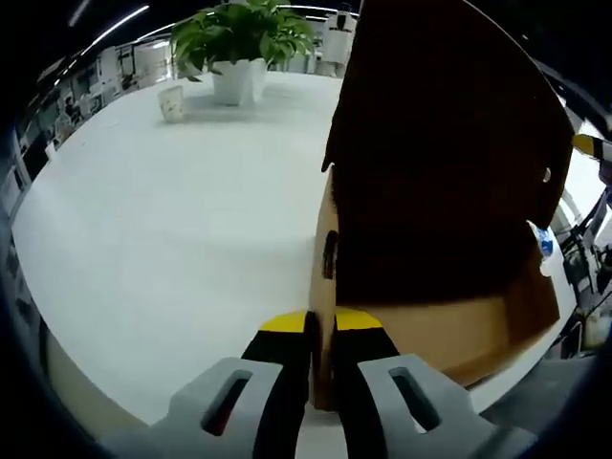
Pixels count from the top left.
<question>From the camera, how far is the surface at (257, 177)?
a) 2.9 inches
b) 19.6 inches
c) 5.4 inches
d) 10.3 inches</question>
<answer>d) 10.3 inches</answer>
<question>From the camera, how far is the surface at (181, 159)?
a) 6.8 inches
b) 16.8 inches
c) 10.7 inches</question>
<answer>c) 10.7 inches</answer>
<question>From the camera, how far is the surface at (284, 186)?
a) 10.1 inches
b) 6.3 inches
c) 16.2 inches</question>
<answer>a) 10.1 inches</answer>
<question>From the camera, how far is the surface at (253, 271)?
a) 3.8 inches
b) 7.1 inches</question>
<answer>b) 7.1 inches</answer>
